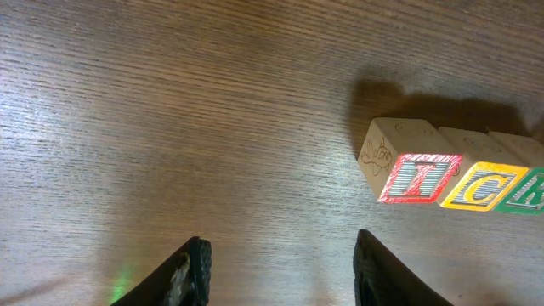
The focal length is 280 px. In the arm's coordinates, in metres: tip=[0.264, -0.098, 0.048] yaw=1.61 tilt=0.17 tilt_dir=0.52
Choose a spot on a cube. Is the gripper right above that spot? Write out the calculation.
Cube: pixel (522, 202)
Where the gripper would land: (261, 152)
Gap right in the picture ≈ 0.130 m
Gap up in the picture ≈ -0.016 m
Picture right, in the arm's axes = (cos(yaw), sin(yaw)) = (cos(1.61), sin(1.61)) = (-0.039, 0.999)
Picture up, in the arm's axes = (-sin(yaw), cos(yaw)) = (-0.999, -0.039)
Move = gap right × picture right + gap up × picture up = 0.130 × (-0.039, 0.999) + (-0.016) × (-0.999, -0.039) = (0.011, 0.130) m
Goal = tip + move = (0.264, -0.098) + (0.011, 0.130) = (0.275, 0.032) m
Distance to move = √(0.011² + 0.130²) = 0.130 m
Lined up (within 0.02 m)? 0.130 ≥ 0.02, so no
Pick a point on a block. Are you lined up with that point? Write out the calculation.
Block: pixel (409, 161)
Where the gripper would land: (261, 152)
Gap right in the picture ≈ 0.061 m
Gap up in the picture ≈ 0.014 m (measured in the arm's xy plane; from this camera angle, the point appears below the landing spot)
Picture right, in the arm's axes = (cos(yaw), sin(yaw)) = (cos(1.61), sin(1.61)) = (-0.039, 0.999)
Picture up, in the arm's axes = (-sin(yaw), cos(yaw)) = (-0.999, -0.039)
Move = gap right × picture right + gap up × picture up = 0.061 × (-0.039, 0.999) + 0.014 × (-0.999, -0.039) = (-0.016, 0.060) m
Goal = tip + move = (0.264, -0.098) + (-0.016, 0.060) = (0.248, -0.038) m
Distance to move = √((-0.016)² + 0.060²) = 0.062 m
Lined up (within 0.02 m)? 0.062 ≥ 0.02, so no
